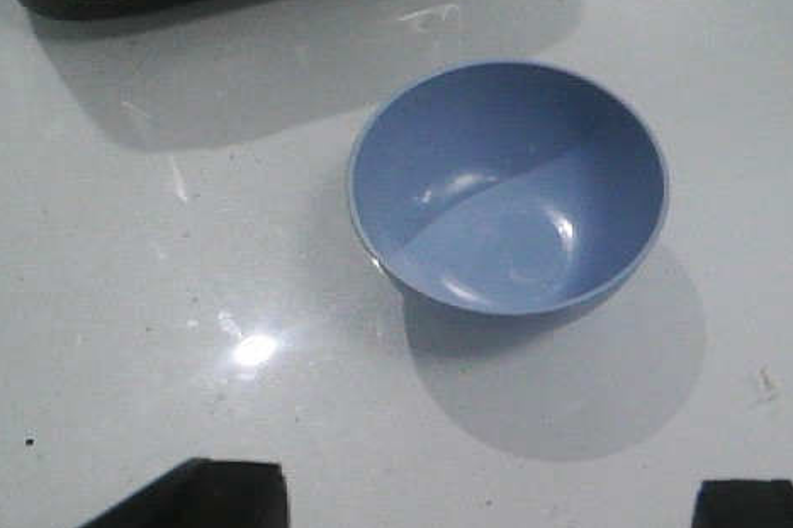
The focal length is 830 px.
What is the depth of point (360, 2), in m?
0.48
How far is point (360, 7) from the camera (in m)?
0.48
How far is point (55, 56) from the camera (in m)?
0.46
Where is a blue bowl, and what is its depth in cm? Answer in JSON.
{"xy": [508, 182], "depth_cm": 41.0}
